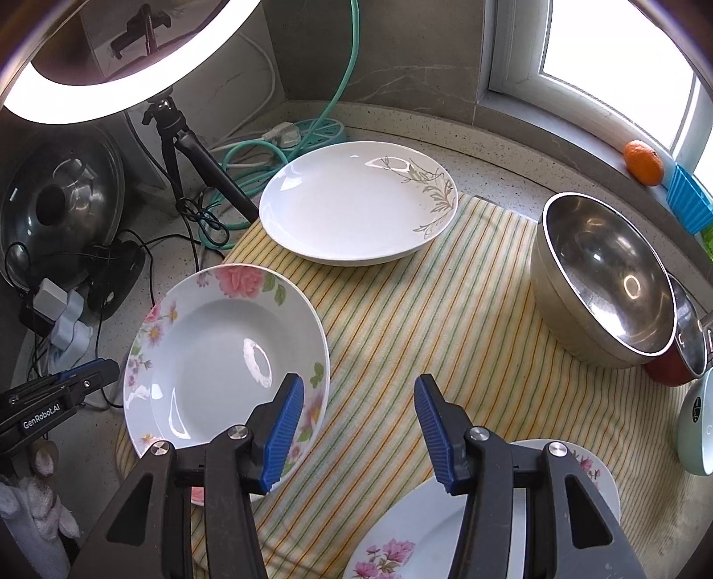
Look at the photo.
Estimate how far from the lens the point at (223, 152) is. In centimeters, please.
Relative to the camera, the point at (223, 152) sits at a depth of 27.6 centimeters.
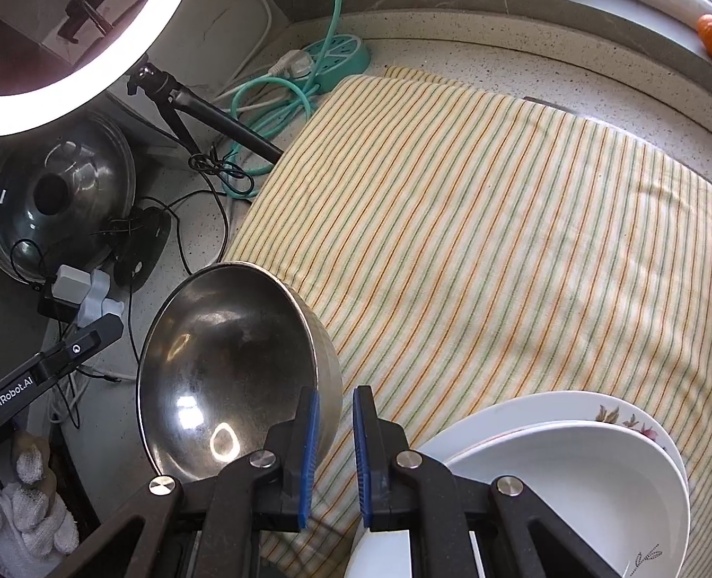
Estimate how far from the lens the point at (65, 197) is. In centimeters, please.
Relative to the camera, the point at (65, 197) sits at a depth of 34.8 centimeters.
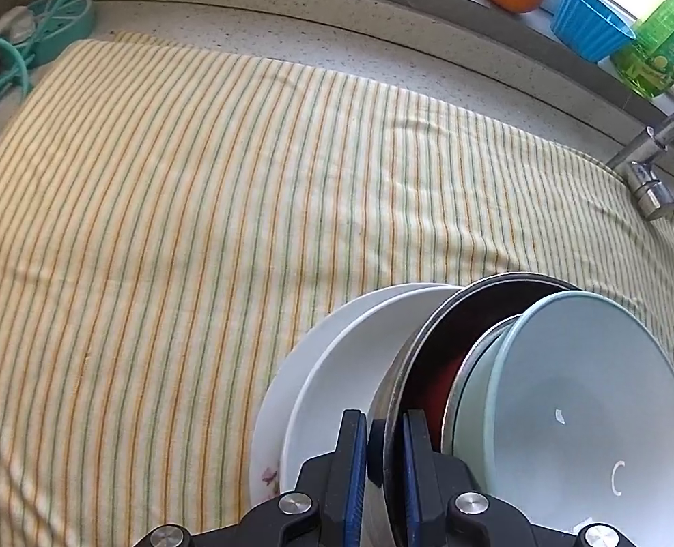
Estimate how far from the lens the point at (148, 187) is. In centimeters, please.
Relative to the camera, the point at (148, 187) sits at a depth of 23.5 centimeters.
